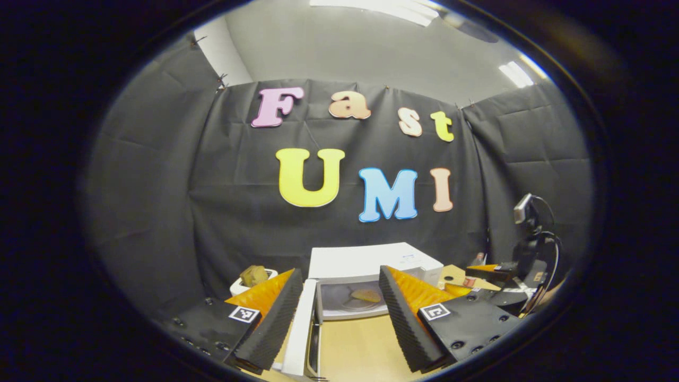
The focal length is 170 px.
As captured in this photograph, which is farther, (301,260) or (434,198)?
(434,198)

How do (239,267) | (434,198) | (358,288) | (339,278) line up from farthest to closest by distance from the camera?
(434,198), (239,267), (358,288), (339,278)

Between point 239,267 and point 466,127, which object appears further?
point 466,127

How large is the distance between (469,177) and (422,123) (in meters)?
0.557

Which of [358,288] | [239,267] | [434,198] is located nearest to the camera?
[358,288]

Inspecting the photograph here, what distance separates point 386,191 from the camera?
892 mm

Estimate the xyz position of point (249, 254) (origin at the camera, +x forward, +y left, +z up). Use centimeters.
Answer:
(72.8, 45.8, -35.6)

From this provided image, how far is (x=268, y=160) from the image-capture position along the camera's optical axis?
80.3 cm

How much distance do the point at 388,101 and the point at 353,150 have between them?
19.87 inches

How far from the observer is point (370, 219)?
86.8 centimetres

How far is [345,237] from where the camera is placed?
0.842 metres

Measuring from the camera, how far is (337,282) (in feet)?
1.368

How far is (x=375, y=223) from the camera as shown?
34.66 inches

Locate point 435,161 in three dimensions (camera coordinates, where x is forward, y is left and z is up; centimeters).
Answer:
(98.6, -64.1, 24.2)

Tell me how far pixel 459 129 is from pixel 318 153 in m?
1.149

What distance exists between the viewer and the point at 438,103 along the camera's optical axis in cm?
106.6

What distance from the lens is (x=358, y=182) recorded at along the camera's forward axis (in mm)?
882

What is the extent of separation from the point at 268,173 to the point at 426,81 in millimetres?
2574

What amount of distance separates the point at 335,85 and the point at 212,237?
4.245ft

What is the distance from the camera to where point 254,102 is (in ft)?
2.710

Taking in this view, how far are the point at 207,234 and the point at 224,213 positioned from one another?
7.17 inches

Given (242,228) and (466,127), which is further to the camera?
(466,127)

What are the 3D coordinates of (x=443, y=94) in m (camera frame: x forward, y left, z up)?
(1.753, -1.558, 1.673)
